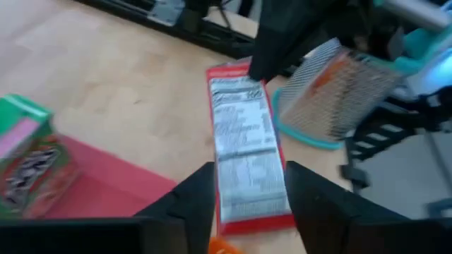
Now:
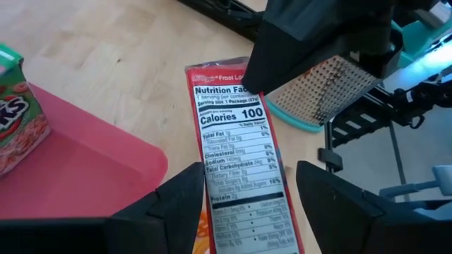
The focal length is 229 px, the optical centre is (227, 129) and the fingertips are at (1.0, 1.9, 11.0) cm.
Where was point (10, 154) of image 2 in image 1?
[45, 197]
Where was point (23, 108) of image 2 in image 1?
[56, 155]
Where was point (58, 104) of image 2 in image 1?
[84, 148]
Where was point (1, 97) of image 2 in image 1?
[36, 148]
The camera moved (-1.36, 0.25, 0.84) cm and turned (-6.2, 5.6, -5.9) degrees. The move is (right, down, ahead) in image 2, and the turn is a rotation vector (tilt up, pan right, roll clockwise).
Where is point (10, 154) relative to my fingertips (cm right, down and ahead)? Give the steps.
Match in image 1: (45, 197)
Lens distortion: small
Corrected for the turn = (45, 197) rotated by (6.2, -5.6, 5.9) degrees = (5, 154)
Shift in x = 5 - 10 = -5 px, too small to triangulate
Depth ~ 20.6 cm
Right of the camera ~ -19.7 cm
Down from the camera ~ 2.3 cm
Offset = (right, down, depth) - fingertips = (-19.7, 2.3, 20.6) - (1.0, 1.9, 11.0) = (-20.7, 0.4, 9.6) cm
If I closed now, would that point be between the fingertips? no
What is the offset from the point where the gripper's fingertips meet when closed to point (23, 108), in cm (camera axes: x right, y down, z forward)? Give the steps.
Match in image 1: (56, 155)
Lens distortion: small
Corrected for the turn = (56, 155) rotated by (6.2, -5.6, 5.9) degrees = (18, 111)
Shift in x = 18 - 23 = -5 px, too small to triangulate
Depth ~ 18.9 cm
Right of the camera ~ -17.1 cm
Down from the camera ~ -1.8 cm
Offset = (right, down, depth) - fingertips = (-17.1, -1.8, 18.9) - (1.0, 1.9, 11.0) = (-18.1, -3.7, 7.9) cm
If I closed now, would that point be between the fingertips? no
